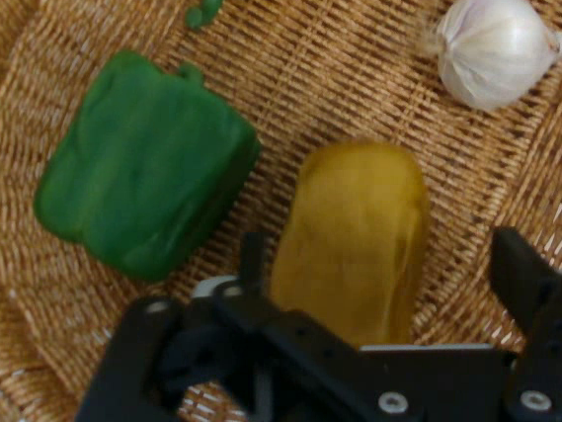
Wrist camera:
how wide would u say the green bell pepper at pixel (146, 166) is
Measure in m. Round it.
0.07 metres
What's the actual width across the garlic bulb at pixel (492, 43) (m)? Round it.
0.05 metres
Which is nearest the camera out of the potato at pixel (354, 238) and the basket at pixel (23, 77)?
the potato
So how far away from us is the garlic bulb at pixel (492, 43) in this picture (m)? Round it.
0.23 metres
